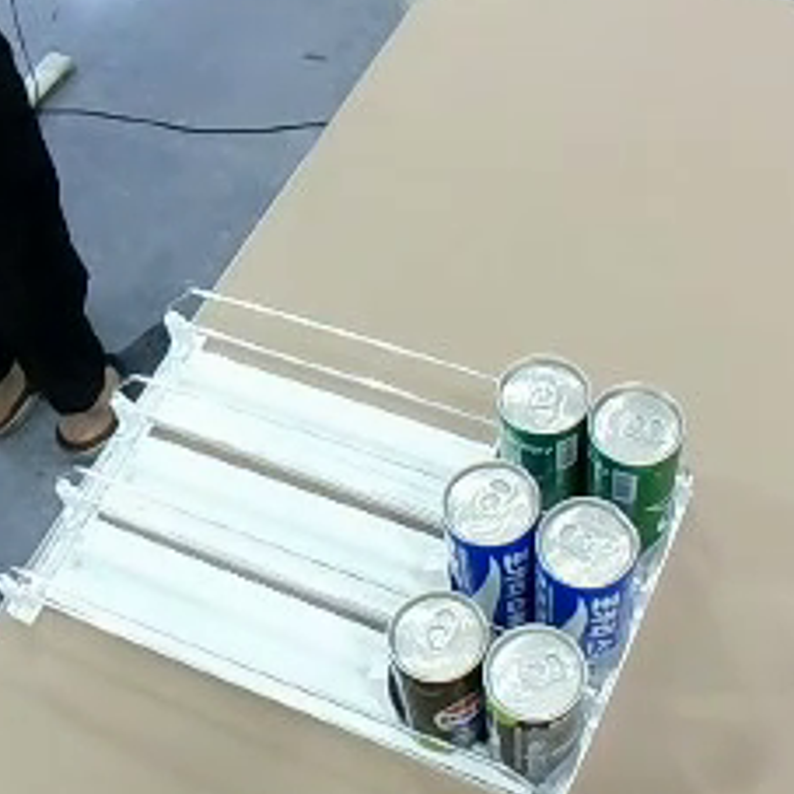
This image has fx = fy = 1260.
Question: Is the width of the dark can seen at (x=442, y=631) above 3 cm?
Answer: yes

